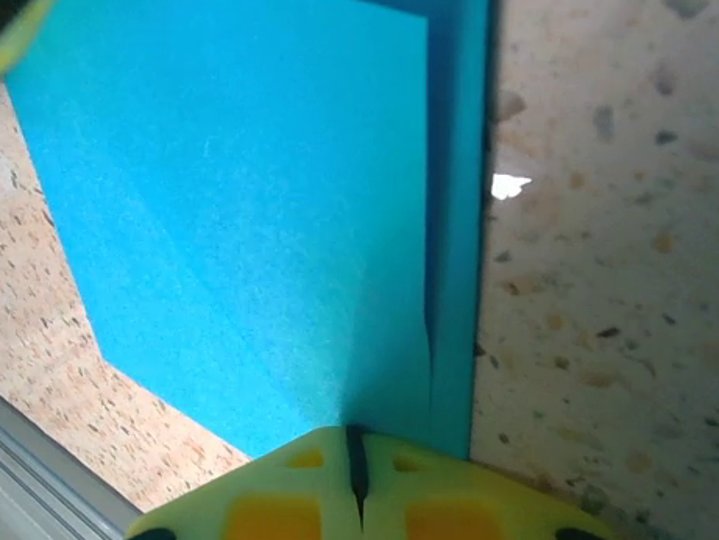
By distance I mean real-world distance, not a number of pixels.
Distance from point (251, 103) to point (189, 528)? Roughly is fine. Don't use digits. Two inches.
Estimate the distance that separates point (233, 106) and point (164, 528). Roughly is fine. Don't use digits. Two inches.
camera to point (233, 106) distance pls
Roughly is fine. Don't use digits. Three inches.
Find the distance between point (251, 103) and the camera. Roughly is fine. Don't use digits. Three inches.
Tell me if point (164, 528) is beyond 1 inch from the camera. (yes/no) Yes.
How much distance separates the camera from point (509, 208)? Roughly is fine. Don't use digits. Two inches.
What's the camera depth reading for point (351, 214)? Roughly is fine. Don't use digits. Three inches.
